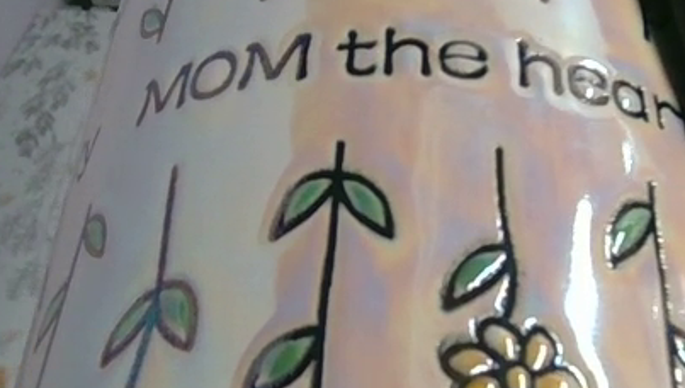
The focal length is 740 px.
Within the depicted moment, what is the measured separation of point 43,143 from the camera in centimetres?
57.4

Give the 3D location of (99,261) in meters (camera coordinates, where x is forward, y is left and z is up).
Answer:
(0.072, 0.023, -0.007)

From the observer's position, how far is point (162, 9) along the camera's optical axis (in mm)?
84

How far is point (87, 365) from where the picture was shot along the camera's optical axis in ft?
0.22

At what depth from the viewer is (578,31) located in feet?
0.23

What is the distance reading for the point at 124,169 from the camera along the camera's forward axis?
0.07 metres

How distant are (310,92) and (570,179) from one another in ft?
0.08

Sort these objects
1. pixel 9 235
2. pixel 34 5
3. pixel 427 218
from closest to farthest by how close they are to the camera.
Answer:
pixel 427 218
pixel 9 235
pixel 34 5

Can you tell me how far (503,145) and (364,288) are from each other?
18 millimetres

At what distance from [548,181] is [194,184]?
0.106 ft

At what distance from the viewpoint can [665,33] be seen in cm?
7.2

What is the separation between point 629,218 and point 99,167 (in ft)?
0.17

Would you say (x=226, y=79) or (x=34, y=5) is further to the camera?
(x=34, y=5)

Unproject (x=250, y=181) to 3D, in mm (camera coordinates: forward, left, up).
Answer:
(68, 8, 1)

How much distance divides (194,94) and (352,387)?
1.32 inches

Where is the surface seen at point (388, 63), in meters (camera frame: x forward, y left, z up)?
(0.070, -0.004, 0.012)

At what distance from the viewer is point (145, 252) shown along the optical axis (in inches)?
2.72

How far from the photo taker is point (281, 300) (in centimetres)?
6.2

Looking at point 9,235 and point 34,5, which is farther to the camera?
point 34,5

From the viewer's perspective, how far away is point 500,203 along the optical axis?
64 millimetres

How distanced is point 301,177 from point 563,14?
1.17 inches

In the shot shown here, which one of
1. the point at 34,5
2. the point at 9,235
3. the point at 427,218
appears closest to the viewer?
the point at 427,218
